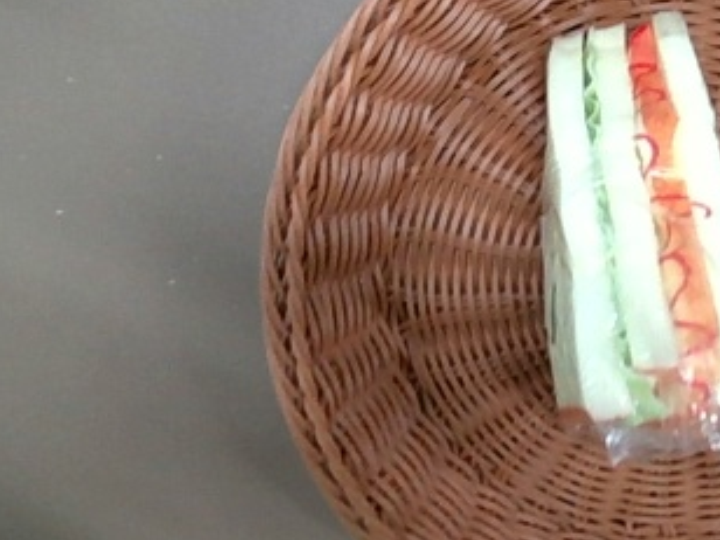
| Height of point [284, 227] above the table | 5.3 centimeters |
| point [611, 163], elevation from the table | 7.9 centimeters |
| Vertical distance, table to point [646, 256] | 10.4 centimeters |
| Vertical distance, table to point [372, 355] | 2.3 centimeters |
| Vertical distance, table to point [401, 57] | 4.2 centimeters |
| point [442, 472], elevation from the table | 2.1 centimeters |
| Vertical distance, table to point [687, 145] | 7.7 centimeters |
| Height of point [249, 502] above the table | 0.0 centimeters |
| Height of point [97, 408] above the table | 0.0 centimeters |
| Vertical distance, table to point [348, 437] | 4.4 centimeters |
